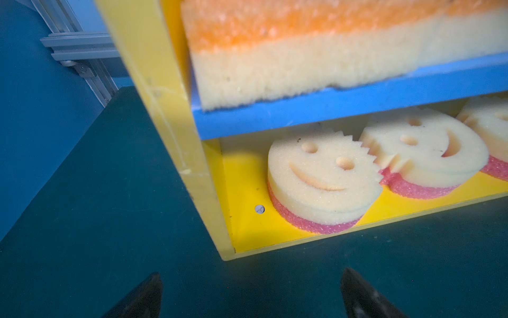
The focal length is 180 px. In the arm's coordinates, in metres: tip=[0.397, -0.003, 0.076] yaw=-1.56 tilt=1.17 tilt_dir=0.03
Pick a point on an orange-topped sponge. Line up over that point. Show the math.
Orange-topped sponge: at (270, 50)
Spot straight below the gripper: (251, 301)
Error right in the image ≈ 0.009 m
Error up in the image ≈ 0.032 m
Image right, in the arm's axes = (cos(yaw), sin(yaw)) = (cos(-1.56), sin(-1.56)) = (0.011, -1.000)
Image up, in the arm's axes = (-sin(yaw), cos(yaw)) = (1.000, 0.011)
Move = error right · image right + error up · image up = 0.009 · (0.011, -1.000) + 0.032 · (1.000, 0.011) = (0.032, -0.009) m
Goal = tip + move = (0.397, -0.003) + (0.032, -0.009) = (0.429, -0.012) m
Distance to move = √(0.032² + (-0.009)²) = 0.033 m
Lined up already (within 0.02 m)? 0.033 ≥ 0.02, so no
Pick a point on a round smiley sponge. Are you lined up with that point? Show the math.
Round smiley sponge: at (325, 188)
Spot straight below the gripper: (251, 301)
Error right in the image ≈ 0.066 m
Error up in the image ≈ 0.068 m
Image right, in the arm's axes = (cos(yaw), sin(yaw)) = (cos(-1.56), sin(-1.56)) = (0.011, -1.000)
Image up, in the arm's axes = (-sin(yaw), cos(yaw)) = (1.000, 0.011)
Move = error right · image right + error up · image up = 0.066 · (0.011, -1.000) + 0.068 · (1.000, 0.011) = (0.069, -0.065) m
Goal = tip + move = (0.397, -0.003) + (0.069, -0.065) = (0.466, -0.068) m
Distance to move = √(0.069² + (-0.065)²) = 0.095 m
Lined up (within 0.02 m)? 0.095 ≥ 0.02, so no
